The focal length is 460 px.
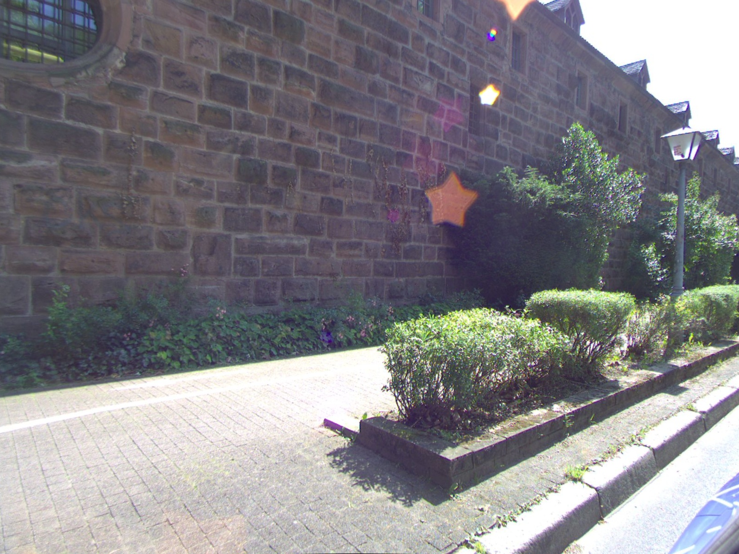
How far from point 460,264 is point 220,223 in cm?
621

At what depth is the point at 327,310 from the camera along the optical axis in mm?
7803

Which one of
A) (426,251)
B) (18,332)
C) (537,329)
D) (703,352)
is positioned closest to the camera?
(537,329)

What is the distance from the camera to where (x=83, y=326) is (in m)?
5.04

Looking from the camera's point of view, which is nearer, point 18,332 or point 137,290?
point 18,332

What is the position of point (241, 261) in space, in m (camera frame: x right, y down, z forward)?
(-2.15, -0.25, 7.65)

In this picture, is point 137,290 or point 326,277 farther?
point 326,277

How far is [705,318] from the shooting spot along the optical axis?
804cm

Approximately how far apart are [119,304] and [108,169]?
1.80 m

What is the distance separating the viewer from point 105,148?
6187 millimetres

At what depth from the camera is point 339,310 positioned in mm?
7521

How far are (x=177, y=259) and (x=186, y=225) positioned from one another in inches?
20.6

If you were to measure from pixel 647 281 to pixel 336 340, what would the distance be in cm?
1534

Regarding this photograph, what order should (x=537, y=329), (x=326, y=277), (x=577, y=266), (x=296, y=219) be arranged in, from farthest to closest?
1. (x=577, y=266)
2. (x=326, y=277)
3. (x=296, y=219)
4. (x=537, y=329)

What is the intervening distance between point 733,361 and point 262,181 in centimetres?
777

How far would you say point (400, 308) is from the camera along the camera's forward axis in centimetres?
1014

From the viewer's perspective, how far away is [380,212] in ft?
32.2

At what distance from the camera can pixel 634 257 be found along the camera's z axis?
66.2 feet

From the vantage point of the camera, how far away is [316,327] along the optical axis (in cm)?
693

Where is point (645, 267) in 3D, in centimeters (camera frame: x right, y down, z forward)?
(999, -36, 1689)

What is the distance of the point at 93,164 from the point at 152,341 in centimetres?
252

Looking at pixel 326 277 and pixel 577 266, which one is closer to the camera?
pixel 326 277

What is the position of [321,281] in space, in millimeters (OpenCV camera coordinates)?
(-926, 82, 8812)
